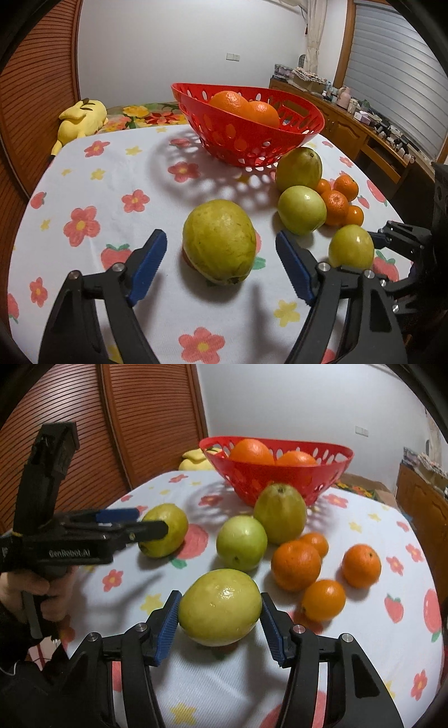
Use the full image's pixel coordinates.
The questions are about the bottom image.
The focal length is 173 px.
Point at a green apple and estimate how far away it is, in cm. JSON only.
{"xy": [242, 543], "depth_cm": 14.5}
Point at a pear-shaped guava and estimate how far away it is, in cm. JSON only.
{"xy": [280, 514], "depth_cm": 15.5}
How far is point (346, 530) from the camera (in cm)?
20.0
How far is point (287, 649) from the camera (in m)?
0.07
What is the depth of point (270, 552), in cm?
19.0
